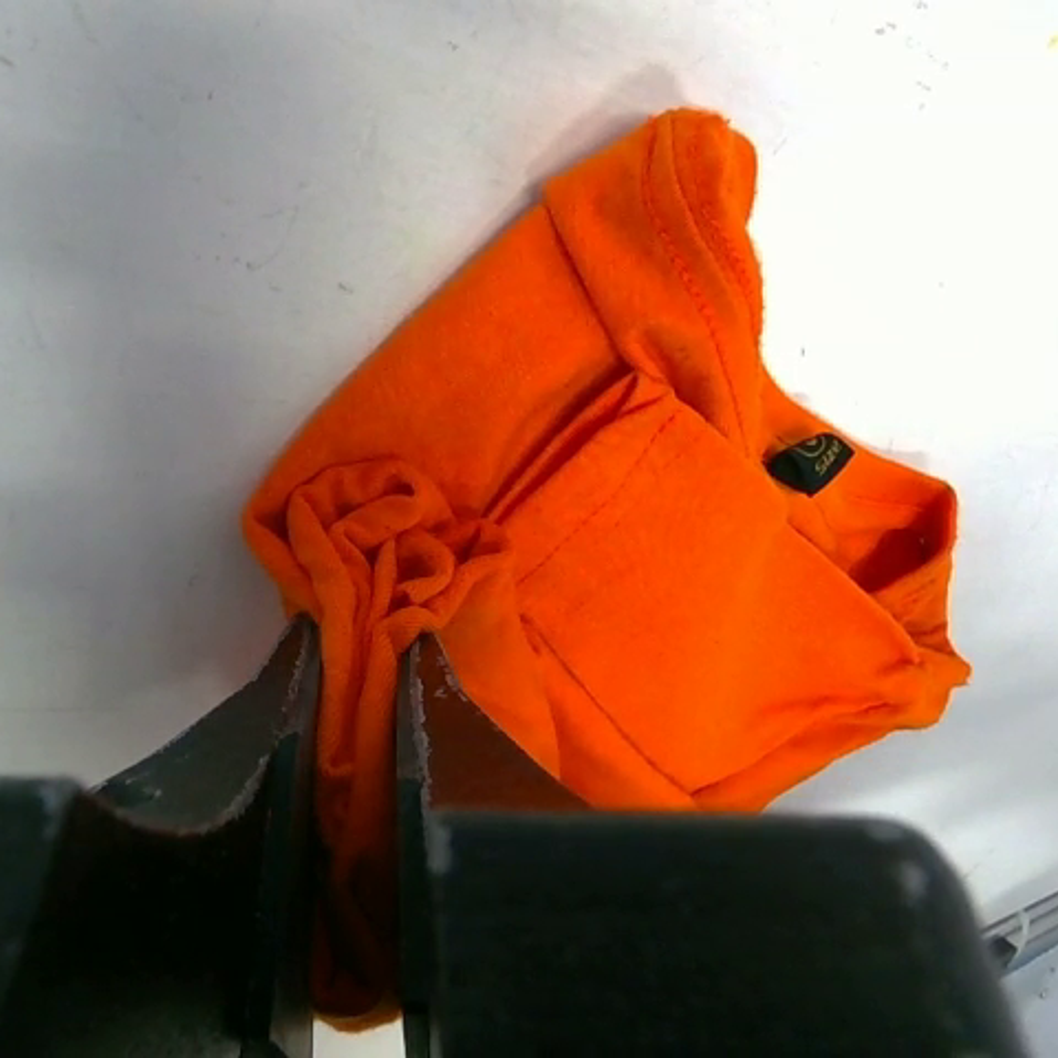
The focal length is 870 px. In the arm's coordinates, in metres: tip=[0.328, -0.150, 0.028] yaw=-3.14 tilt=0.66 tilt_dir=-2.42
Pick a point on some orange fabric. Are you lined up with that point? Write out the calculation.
Orange fabric: pixel (534, 483)
Where the gripper would land if it went straight down: (320, 582)
Error right in the image ≈ 0.040 m
Error up in the image ≈ 0.017 m
Image right, in the arm's axes = (cos(yaw), sin(yaw)) = (cos(-3.14), sin(-3.14)) = (-1.000, -0.002)
Image up, in the arm's axes = (-sin(yaw), cos(yaw)) = (0.002, -1.000)
Move = error right × image right + error up × image up = 0.040 × (-1.000, -0.002) + 0.017 × (0.002, -1.000) = (-0.040, -0.017) m
New position = tip + move = (0.328, -0.150) + (-0.040, -0.017) = (0.288, -0.167) m
Length of the move = √((-0.040)² + (-0.017)²) = 0.043 m
Lined up (within 0.02 m)? 0.043 ≥ 0.02, so no
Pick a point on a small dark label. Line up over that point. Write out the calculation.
Small dark label: pixel (810, 463)
Where the gripper would land if it went straight down: (320, 582)
Error right in the image ≈ 0.123 m
Error up in the image ≈ 0.007 m
Image right, in the arm's axes = (cos(yaw), sin(yaw)) = (cos(-3.14), sin(-3.14)) = (-1.000, -0.002)
Image up, in the arm's axes = (-sin(yaw), cos(yaw)) = (0.002, -1.000)
Move = error right × image right + error up × image up = 0.123 × (-1.000, -0.002) + 0.007 × (0.002, -1.000) = (-0.123, -0.007) m
New position = tip + move = (0.328, -0.150) + (-0.123, -0.007) = (0.205, -0.157) m
Length of the move = √((-0.123)² + (-0.007)²) = 0.123 m
Lined up before moving (within 0.02 m)? 0.123 ≥ 0.02, so no
